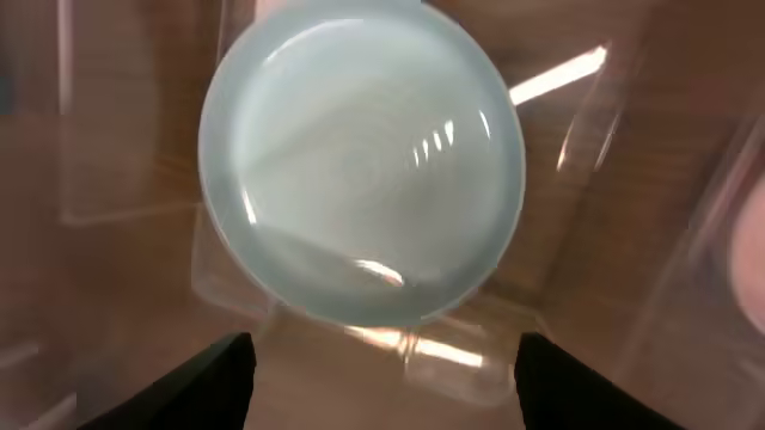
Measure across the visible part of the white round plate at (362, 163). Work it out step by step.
True size ≈ 18.2 cm
Edge pixels: (200, 163), (524, 163)
Size in the image = 524 - 200 = 324 px
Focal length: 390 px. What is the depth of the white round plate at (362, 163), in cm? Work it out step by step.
Depth = focal length · true size / size in the image = 390 · 18.2 / 324 = 21.9 cm
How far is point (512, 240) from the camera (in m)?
0.228
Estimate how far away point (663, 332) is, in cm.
21.8
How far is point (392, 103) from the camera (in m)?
0.202
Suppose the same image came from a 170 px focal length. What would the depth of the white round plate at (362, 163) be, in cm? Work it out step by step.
Depth = focal length · true size / size in the image = 170 · 18.2 / 324 = 9.5 cm
